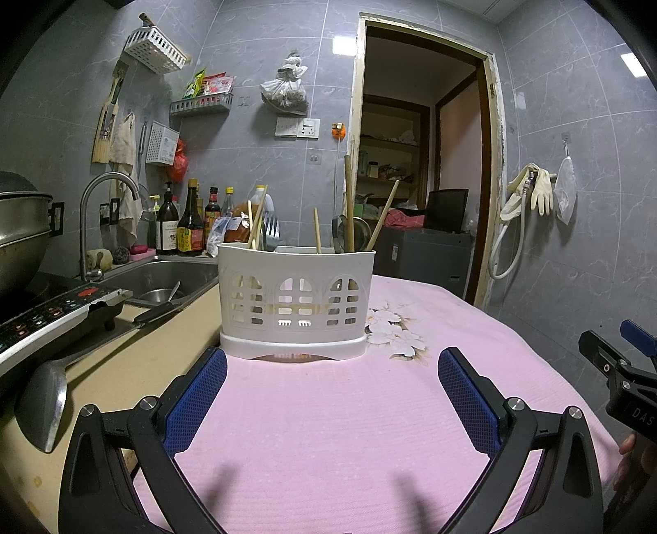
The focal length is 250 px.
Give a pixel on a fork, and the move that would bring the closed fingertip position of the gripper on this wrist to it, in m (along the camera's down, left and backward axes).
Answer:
(270,232), offset (-0.094, 0.079, -0.194)

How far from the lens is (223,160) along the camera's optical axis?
879 mm

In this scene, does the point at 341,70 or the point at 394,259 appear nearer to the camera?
the point at 341,70

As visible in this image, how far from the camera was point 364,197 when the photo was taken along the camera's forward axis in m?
2.070

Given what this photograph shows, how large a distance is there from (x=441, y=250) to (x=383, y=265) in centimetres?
40.7

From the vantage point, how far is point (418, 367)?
0.282 metres

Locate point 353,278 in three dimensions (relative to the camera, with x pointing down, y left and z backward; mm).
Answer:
(1, -26, -281)

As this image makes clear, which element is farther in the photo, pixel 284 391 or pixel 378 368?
pixel 378 368

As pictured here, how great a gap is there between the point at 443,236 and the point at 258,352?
53.55 inches

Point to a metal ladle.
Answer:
[41,394]

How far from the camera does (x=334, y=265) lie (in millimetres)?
267

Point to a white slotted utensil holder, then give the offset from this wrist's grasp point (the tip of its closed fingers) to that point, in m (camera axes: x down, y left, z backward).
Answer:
[294,302], offset (-0.008, 0.038, -0.138)

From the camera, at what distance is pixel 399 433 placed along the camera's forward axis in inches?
6.96

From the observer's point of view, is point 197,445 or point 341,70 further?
point 341,70

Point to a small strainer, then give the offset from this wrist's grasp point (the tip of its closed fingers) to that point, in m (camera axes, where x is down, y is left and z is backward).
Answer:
[361, 235], offset (-0.086, -0.039, -0.179)

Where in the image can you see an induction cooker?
(49,312)

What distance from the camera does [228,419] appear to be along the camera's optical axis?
0.567ft

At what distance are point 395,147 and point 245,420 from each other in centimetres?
241.7

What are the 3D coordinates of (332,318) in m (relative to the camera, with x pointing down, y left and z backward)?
(0.047, -0.003, -0.283)

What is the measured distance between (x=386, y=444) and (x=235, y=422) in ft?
0.405

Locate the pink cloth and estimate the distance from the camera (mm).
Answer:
[329, 431], 176 mm

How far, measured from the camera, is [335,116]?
858mm

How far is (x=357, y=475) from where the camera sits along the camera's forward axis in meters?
0.134
